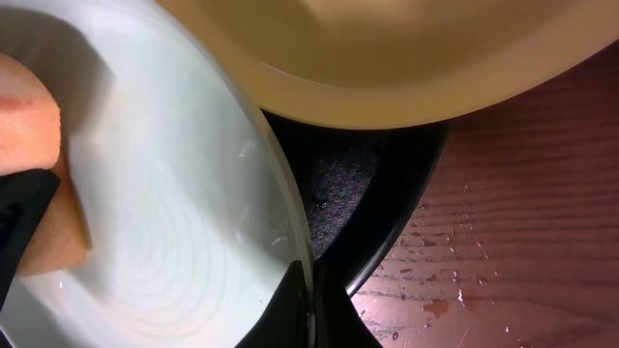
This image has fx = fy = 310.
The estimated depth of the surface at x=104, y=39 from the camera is 105 millimeters.
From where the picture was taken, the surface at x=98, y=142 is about 121 millimeters away.
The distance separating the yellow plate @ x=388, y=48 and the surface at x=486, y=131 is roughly 54 millimeters.
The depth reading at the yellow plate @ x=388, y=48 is 119 millimeters.
